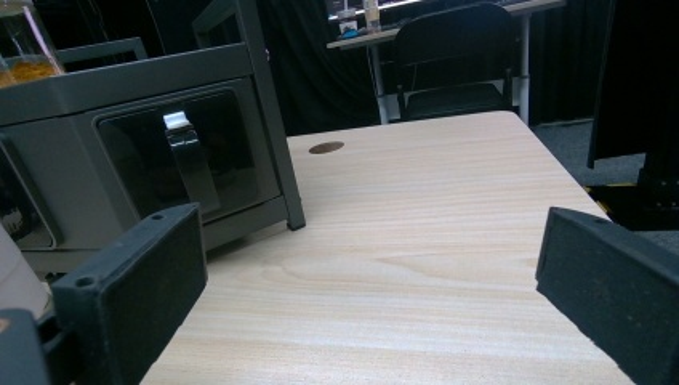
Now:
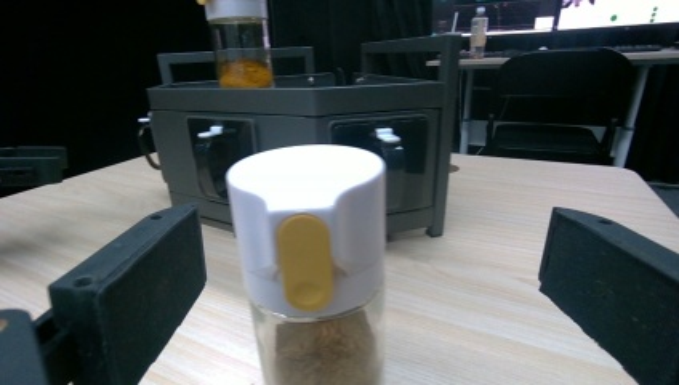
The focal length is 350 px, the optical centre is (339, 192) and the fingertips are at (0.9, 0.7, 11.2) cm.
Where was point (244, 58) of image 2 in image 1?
[18, 67]
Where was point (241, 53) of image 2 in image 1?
[16, 62]
